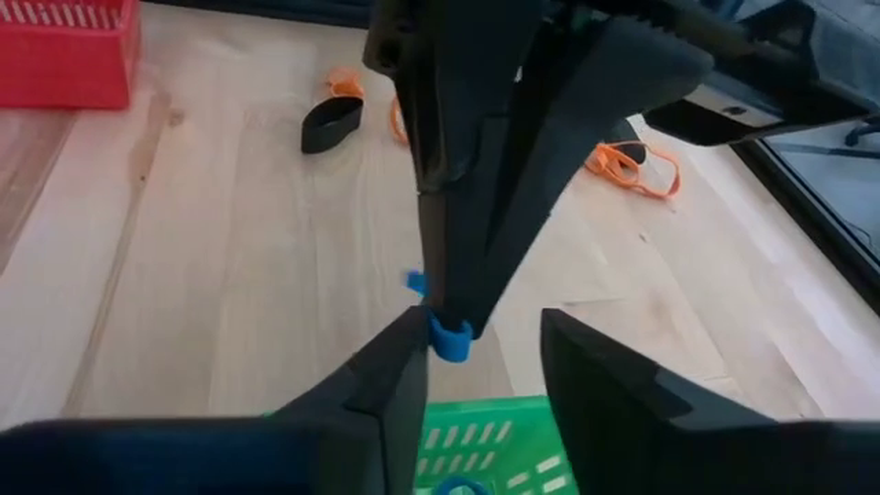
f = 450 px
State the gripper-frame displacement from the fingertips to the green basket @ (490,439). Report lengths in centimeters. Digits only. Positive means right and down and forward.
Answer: [0.7, 7.3, 3.9]
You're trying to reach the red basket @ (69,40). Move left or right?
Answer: left
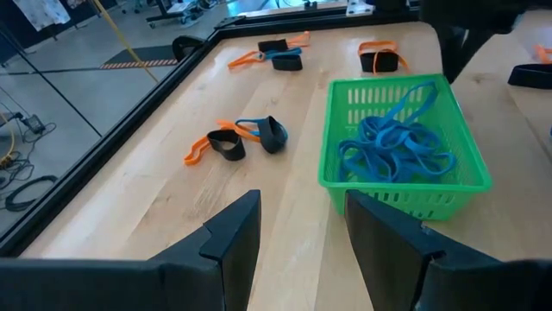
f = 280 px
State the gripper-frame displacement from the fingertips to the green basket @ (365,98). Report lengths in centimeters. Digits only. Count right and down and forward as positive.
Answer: [8.1, -1.4, 20.4]
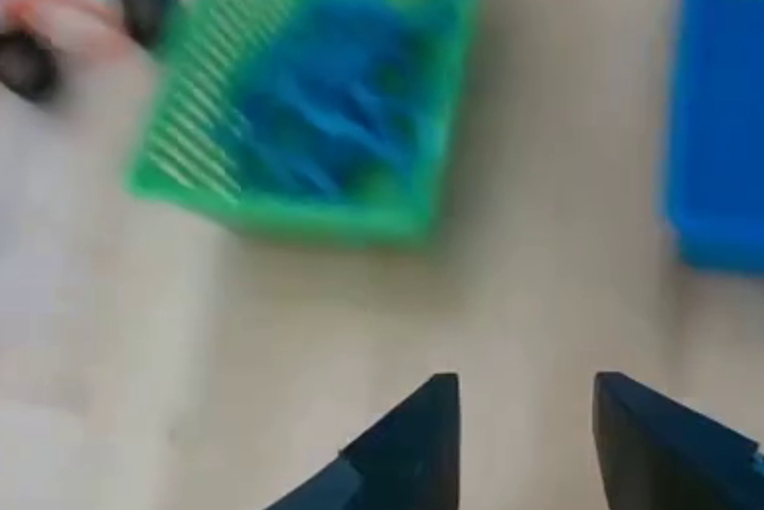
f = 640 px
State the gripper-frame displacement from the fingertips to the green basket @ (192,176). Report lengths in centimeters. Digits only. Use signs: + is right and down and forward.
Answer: [-12.0, -1.5, 15.8]
